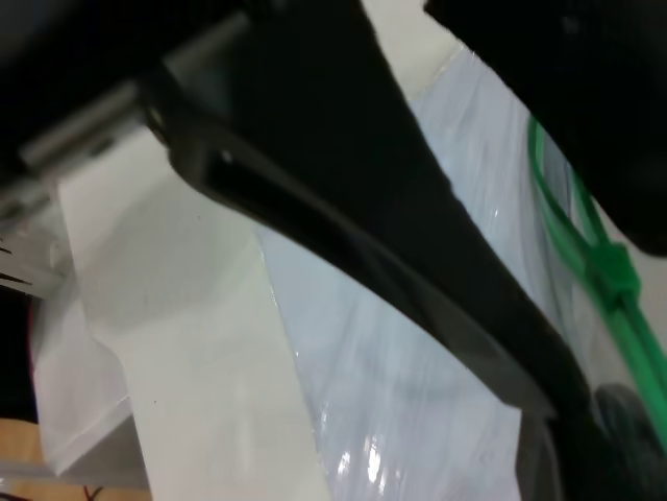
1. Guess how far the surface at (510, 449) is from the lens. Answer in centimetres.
26.8
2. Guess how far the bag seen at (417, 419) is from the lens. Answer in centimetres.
29.6
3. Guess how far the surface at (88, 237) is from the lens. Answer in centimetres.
51.4
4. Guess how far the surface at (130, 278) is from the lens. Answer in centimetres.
46.3
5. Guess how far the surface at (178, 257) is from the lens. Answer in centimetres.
43.9
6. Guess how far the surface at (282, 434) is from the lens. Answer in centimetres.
33.9
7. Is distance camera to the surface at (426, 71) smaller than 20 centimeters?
No.
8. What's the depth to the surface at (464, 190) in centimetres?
32.4
